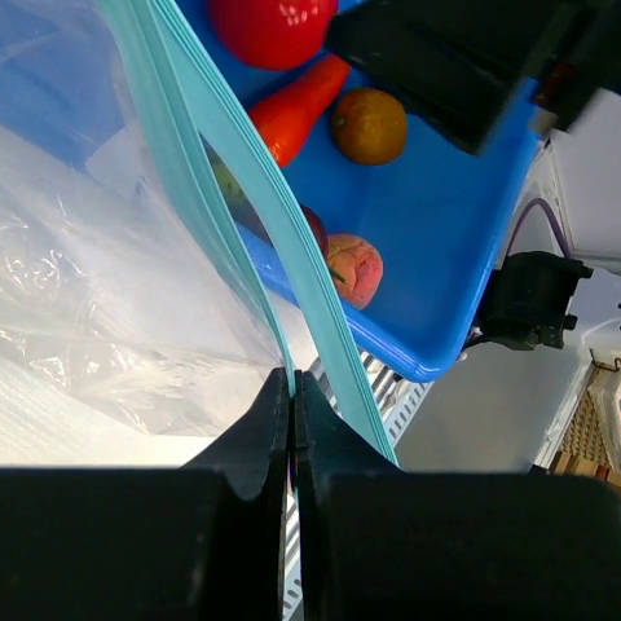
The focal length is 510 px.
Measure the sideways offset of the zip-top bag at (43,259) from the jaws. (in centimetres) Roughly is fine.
15 cm left
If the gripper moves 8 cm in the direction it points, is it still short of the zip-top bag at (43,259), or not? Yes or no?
Yes
